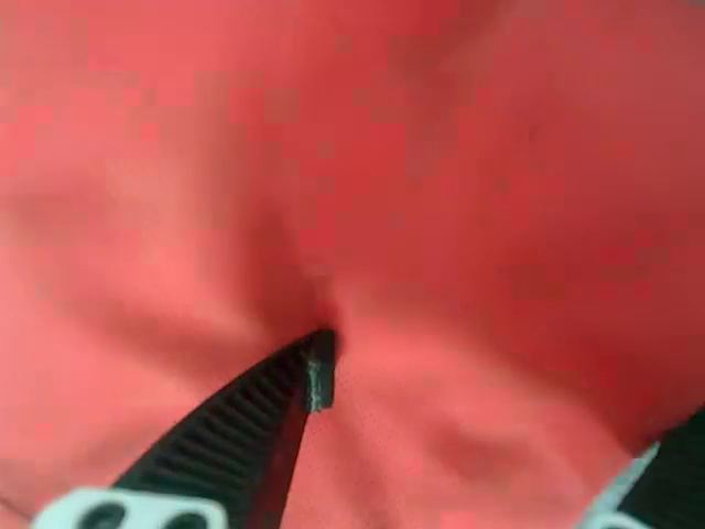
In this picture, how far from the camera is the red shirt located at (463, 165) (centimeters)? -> Maybe 10.7 cm.
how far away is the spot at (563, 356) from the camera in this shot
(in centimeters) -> The spot at (563, 356) sits about 12.0 cm away.
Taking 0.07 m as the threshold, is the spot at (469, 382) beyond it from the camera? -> Yes
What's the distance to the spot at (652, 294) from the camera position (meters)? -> It's roughly 0.116 m from the lens.
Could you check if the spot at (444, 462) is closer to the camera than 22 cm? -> Yes
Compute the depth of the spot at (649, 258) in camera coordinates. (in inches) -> Roughly 4.5 in from the viewpoint.
